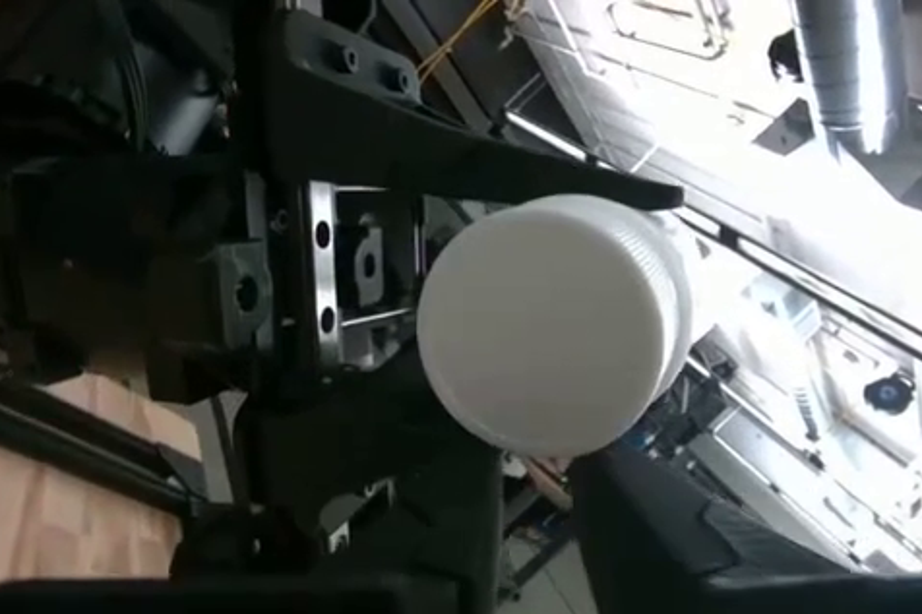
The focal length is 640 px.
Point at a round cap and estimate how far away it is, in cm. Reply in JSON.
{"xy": [553, 320], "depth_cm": 8.2}
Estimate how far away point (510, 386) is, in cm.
8.4
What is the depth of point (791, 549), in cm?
6.5
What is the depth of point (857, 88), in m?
2.089
